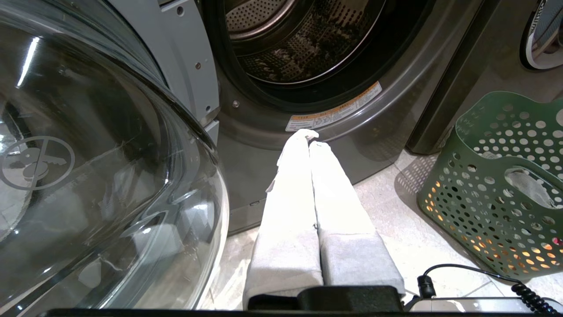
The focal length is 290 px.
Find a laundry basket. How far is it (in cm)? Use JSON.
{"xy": [499, 163], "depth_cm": 57.6}
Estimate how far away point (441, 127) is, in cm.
90.4
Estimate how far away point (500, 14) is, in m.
0.612
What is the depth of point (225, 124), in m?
0.501
